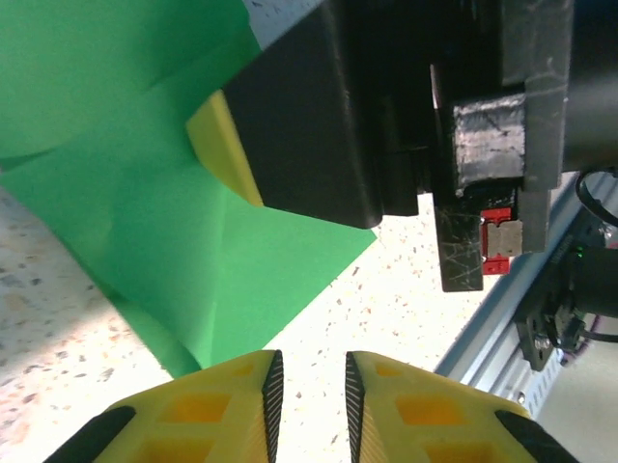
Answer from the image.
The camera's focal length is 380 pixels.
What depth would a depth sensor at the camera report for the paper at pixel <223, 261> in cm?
14.6
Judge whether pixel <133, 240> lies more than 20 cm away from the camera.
No
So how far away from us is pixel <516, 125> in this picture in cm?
6.2
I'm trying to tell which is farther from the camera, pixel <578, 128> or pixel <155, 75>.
pixel <155, 75>
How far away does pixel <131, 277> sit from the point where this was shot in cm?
12.4
